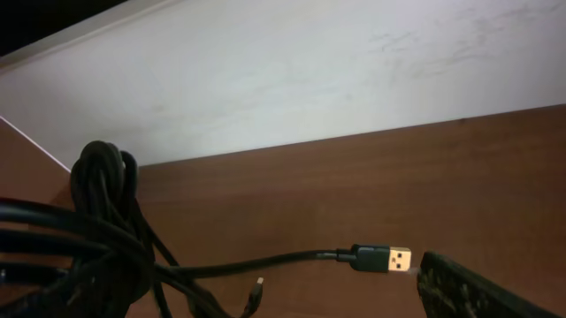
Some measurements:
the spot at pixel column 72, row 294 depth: 7 cm
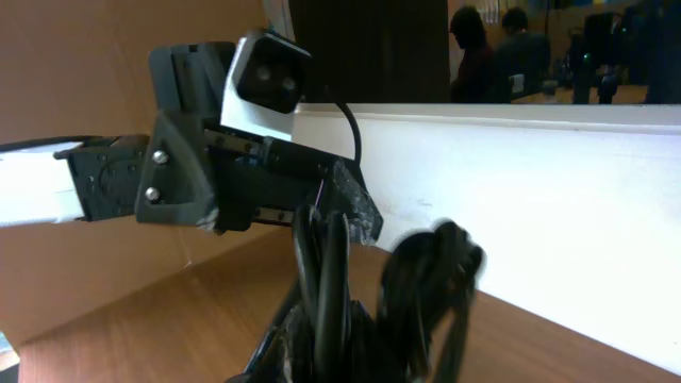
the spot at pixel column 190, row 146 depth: 18 cm
